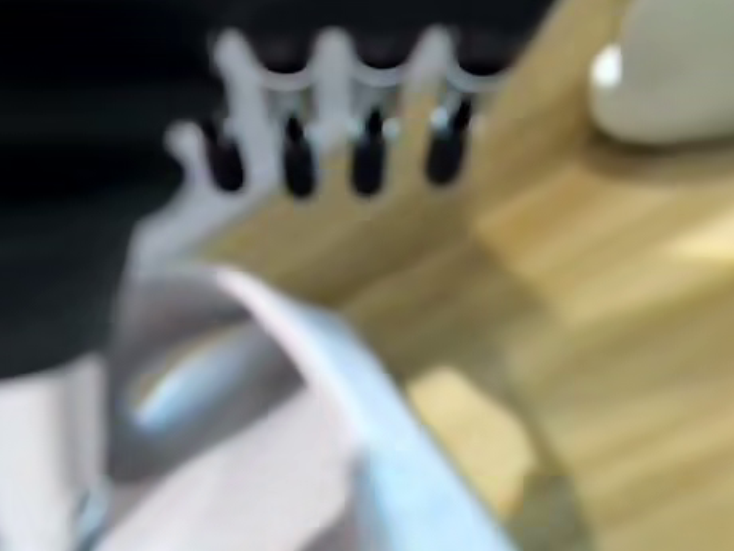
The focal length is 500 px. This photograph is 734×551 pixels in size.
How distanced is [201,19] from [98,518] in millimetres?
178

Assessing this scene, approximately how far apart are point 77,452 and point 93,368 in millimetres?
28

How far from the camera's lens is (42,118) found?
5.9 centimetres

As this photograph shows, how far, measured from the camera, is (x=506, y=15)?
3.33 inches

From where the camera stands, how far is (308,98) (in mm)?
138

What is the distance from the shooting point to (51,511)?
0.470 ft

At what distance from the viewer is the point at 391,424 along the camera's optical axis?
0.490 feet

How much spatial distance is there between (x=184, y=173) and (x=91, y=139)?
1.8 cm

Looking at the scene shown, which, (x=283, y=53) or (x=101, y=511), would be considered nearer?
(x=283, y=53)

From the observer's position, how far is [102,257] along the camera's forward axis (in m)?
0.10

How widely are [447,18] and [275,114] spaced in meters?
0.07

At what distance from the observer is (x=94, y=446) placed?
0.14m

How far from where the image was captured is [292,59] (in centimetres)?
12.0

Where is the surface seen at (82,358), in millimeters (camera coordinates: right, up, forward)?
(-66, -19, 115)

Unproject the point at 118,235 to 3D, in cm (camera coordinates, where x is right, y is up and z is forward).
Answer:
(-4.5, 0.7, 8.9)

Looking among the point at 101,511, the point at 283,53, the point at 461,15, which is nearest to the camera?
the point at 461,15

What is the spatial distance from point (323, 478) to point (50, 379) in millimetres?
116

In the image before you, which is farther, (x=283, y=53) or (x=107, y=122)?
(x=283, y=53)

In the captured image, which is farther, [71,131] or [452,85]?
[452,85]

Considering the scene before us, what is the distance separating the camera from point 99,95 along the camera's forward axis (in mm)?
61

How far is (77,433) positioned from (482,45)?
0.13m

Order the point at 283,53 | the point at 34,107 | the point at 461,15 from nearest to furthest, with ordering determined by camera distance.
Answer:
1. the point at 34,107
2. the point at 461,15
3. the point at 283,53

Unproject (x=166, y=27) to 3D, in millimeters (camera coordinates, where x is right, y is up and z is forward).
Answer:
(-24, 30, 60)
